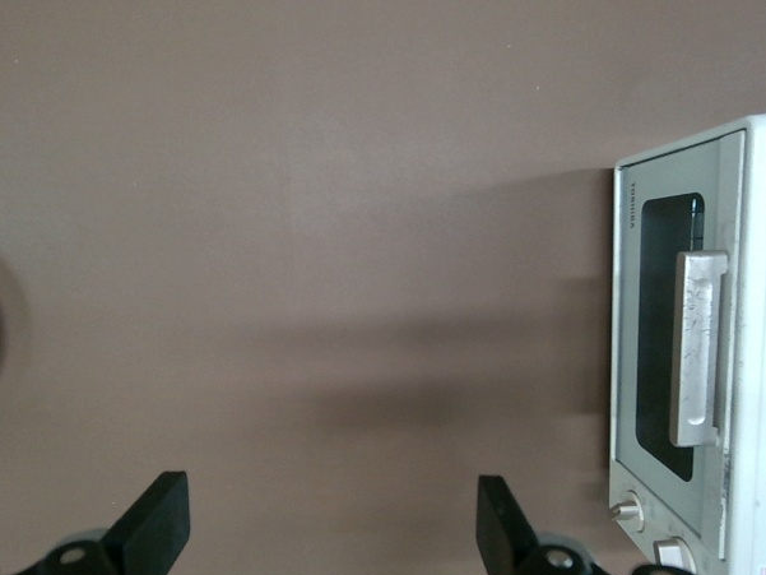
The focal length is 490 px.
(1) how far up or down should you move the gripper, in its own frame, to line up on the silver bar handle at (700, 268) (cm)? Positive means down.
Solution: -5.7
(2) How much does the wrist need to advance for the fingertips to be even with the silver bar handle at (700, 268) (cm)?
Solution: 17.6
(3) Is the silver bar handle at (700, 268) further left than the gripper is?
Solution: nope
